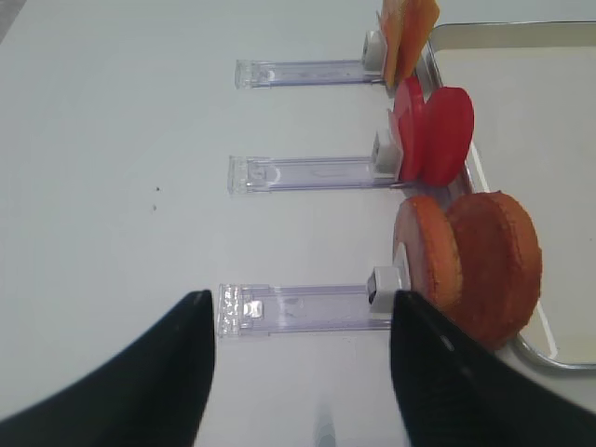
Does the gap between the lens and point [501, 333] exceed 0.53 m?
no
